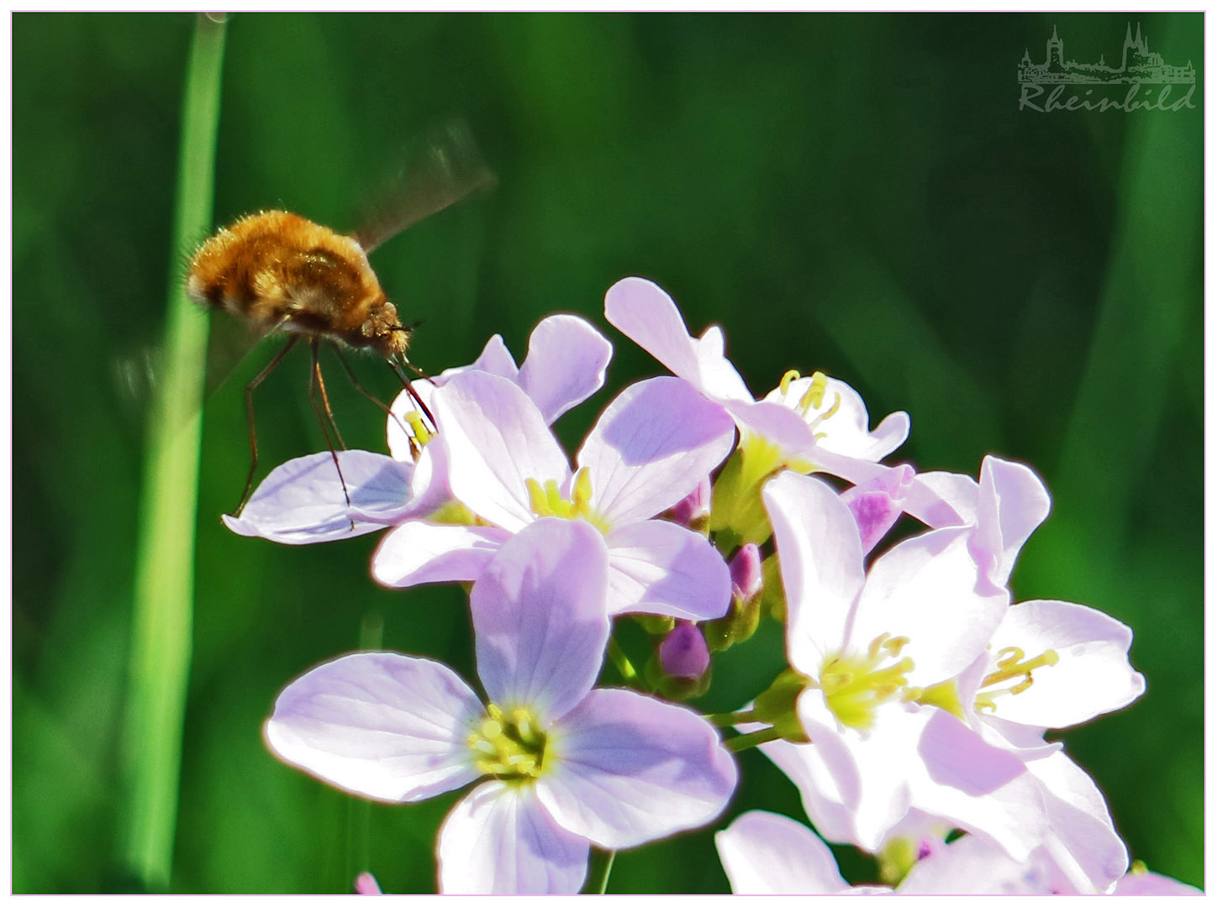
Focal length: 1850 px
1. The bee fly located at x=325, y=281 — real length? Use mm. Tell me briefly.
About 20 millimetres, I think.
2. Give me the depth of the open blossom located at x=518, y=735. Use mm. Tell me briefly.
The open blossom located at x=518, y=735 sits about 70 millimetres away.
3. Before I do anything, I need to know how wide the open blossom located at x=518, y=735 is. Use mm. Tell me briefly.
About 17 millimetres across.
